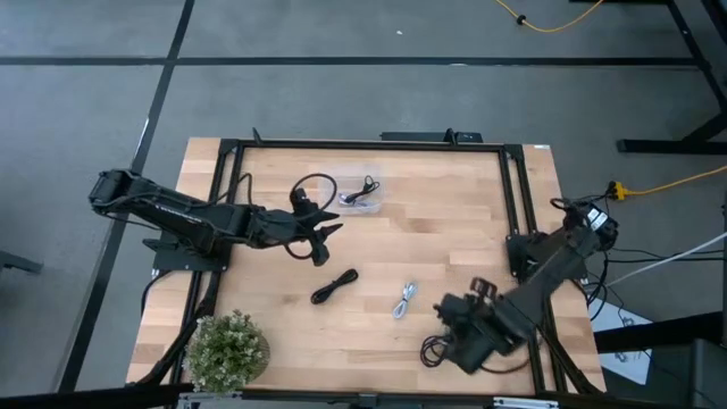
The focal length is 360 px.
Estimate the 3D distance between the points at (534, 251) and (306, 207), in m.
0.57
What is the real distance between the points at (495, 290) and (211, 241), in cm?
69.3
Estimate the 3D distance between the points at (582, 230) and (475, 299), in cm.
26.3
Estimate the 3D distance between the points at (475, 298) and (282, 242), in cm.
43.0
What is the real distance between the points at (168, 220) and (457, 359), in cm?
68.2
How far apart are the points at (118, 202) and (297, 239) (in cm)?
34.5
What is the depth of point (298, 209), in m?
0.77
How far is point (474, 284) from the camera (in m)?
0.78
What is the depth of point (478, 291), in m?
0.77
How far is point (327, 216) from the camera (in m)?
0.86
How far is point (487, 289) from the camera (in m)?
0.77
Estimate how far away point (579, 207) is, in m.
0.67
